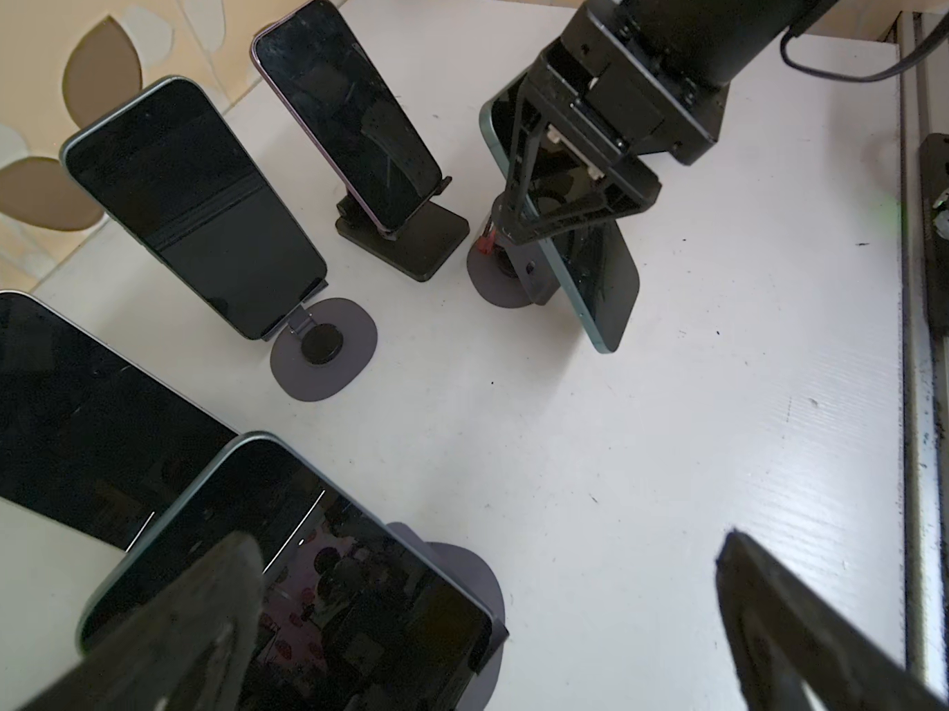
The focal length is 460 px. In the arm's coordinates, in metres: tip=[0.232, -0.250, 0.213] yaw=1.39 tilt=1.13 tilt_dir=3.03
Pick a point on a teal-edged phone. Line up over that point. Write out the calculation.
Teal-edged phone: pixel (600, 284)
Going straight down, the gripper lands at: (537, 635)
Offset right in the picture ≈ 0.050 m
Offset up in the picture ≈ 0.142 m
Picture right, in the arm's axes = (cos(yaw), sin(yaw)) = (cos(1.39), sin(1.39)) = (0.180, 0.984)
Picture up, in the arm's axes = (-sin(yaw), cos(yaw)) = (-0.984, 0.180)
Move = offset right * picture right + offset up * picture up = 0.050 * (0.180, 0.984) + 0.142 * (-0.984, 0.180) = (-0.131, 0.075) m
New position = tip + move = (0.232, -0.250) + (-0.131, 0.075) = (0.101, -0.175) m
Length of the move = sqrt((-0.131)^2 + 0.075^2) = 0.151 m
Lined up to begin with (within 0.02 m)? 0.151 >= 0.02, so no
